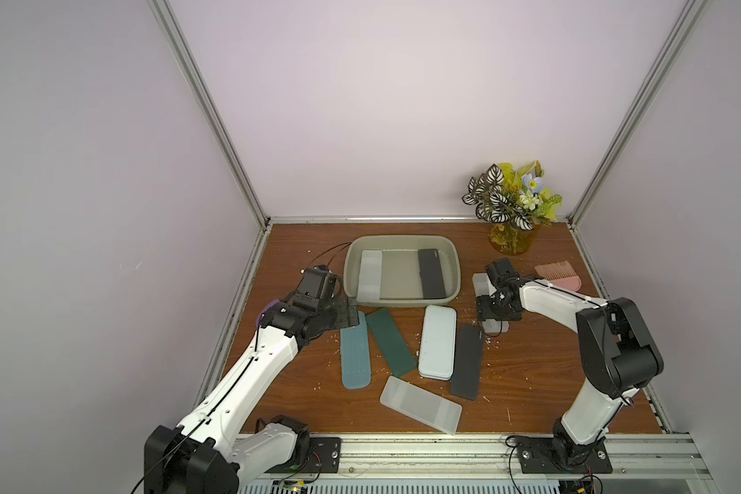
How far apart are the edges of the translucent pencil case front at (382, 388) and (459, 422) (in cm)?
20.2
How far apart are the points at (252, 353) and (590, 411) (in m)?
0.575
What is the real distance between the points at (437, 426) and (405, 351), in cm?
19.9
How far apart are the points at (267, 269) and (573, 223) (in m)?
1.128
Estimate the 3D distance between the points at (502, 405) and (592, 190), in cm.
77.7
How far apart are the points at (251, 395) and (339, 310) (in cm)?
28.7
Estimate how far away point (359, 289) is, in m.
1.012
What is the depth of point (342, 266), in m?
1.026
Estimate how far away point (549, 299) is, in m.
0.612
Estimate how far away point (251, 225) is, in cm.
122.1
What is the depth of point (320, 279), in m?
0.614
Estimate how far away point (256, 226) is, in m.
1.247
